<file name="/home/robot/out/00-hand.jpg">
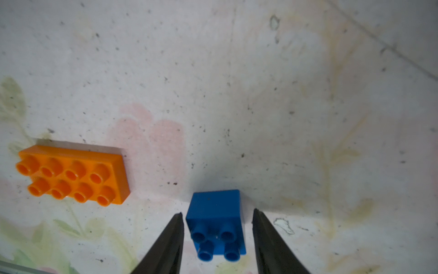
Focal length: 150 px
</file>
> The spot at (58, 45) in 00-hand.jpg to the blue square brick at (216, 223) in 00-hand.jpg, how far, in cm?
About 11.9 centimeters
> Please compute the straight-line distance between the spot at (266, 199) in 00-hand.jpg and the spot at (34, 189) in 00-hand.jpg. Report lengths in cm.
About 15.5 centimeters
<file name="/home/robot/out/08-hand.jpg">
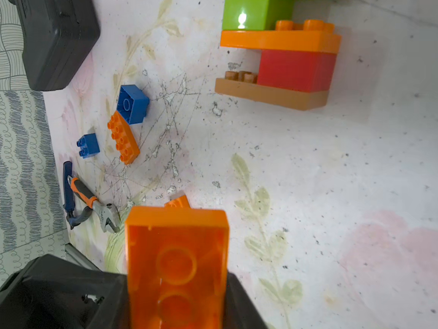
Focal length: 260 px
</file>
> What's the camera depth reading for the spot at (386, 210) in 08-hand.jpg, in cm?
About 16.7 centimeters
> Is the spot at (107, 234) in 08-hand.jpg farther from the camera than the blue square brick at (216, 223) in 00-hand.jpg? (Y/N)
Y
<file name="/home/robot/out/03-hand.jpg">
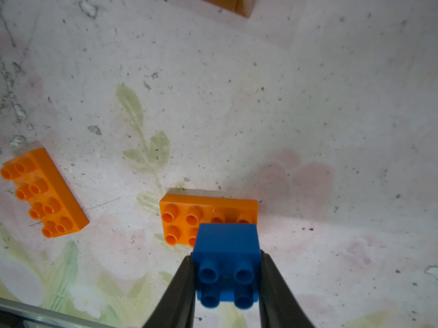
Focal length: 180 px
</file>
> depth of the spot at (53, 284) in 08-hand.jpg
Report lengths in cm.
About 15.2 centimeters
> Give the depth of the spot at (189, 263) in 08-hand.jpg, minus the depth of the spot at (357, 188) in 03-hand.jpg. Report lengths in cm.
-2.1 centimeters
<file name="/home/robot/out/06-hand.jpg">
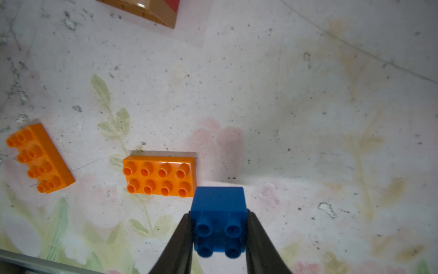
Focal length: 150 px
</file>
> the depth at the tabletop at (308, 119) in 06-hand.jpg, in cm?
About 11.2 centimeters
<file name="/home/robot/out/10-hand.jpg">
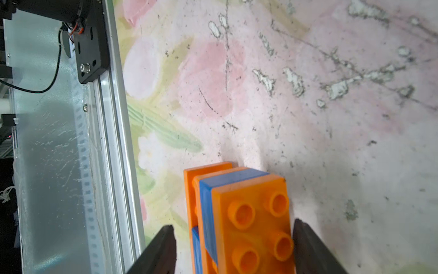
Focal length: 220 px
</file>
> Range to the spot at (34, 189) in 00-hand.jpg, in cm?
About 10.3 centimeters
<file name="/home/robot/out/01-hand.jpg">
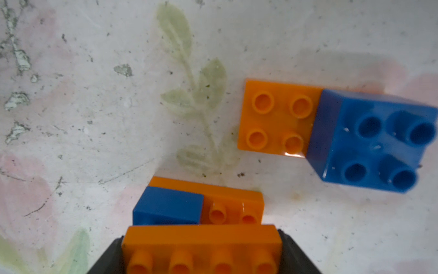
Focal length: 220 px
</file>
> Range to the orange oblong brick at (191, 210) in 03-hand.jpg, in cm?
About 11.7 centimeters
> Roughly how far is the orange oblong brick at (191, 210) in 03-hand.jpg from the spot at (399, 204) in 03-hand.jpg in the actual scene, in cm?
About 12.1 centimeters
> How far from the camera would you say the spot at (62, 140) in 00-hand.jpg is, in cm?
About 10.1 centimeters
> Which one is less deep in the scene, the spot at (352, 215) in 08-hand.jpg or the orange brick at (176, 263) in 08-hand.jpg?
The orange brick at (176, 263) in 08-hand.jpg
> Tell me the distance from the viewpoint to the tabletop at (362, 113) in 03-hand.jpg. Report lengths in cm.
About 9.0 centimeters
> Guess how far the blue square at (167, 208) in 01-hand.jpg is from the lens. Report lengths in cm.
About 10.6 centimeters
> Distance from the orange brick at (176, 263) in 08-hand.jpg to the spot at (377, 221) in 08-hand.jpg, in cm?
About 13.6 centimeters
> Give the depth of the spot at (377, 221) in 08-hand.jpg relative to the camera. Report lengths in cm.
About 17.1 centimeters
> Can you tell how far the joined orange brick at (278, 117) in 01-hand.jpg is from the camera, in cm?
About 10.1 centimeters
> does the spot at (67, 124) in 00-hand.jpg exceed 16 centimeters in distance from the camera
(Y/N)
N
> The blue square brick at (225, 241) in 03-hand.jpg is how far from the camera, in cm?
About 9.1 centimeters
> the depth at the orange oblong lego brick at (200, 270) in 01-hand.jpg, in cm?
About 8.8 centimeters
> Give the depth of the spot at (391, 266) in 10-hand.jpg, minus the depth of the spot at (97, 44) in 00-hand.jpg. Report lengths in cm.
2.5 centimeters
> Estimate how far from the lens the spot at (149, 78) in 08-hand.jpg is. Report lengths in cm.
About 27.5 centimeters
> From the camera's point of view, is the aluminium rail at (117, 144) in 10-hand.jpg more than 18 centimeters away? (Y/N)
Y
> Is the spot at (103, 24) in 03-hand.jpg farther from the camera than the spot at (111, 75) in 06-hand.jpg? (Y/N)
N
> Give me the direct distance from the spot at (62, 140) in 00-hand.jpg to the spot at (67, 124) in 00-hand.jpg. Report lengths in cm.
About 1.4 centimeters
